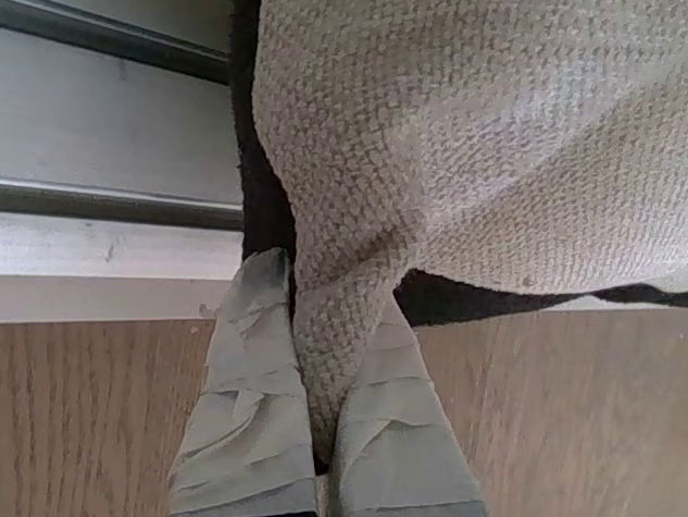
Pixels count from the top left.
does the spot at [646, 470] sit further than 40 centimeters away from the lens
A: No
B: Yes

B: Yes

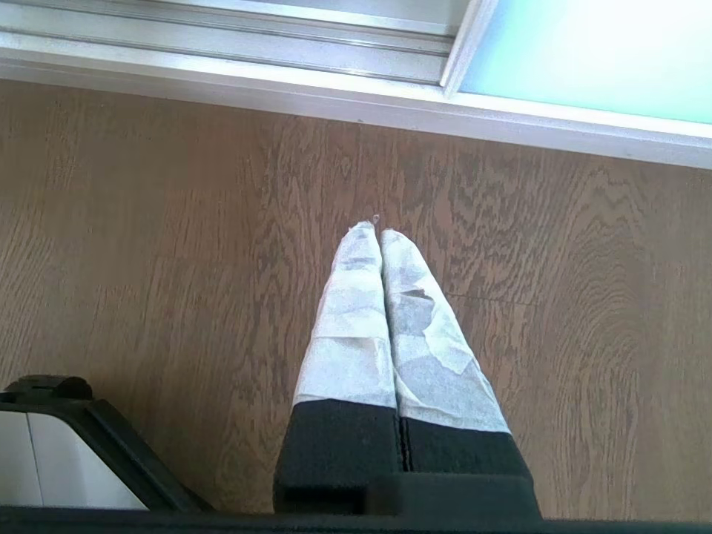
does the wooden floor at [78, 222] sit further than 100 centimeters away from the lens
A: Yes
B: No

B: No

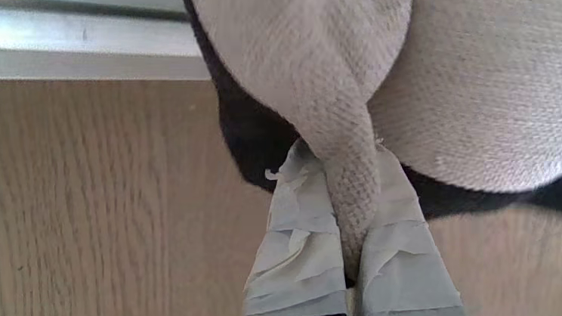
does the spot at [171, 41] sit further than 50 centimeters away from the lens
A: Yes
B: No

B: No

